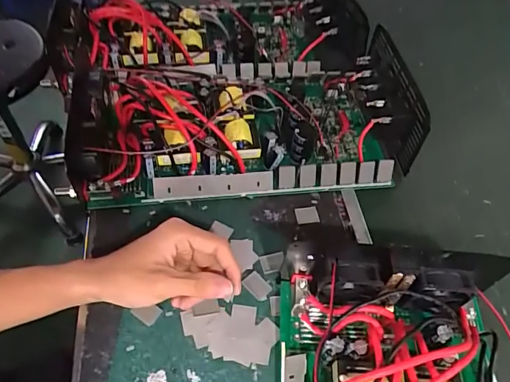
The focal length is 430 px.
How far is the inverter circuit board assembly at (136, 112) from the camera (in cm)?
49.3
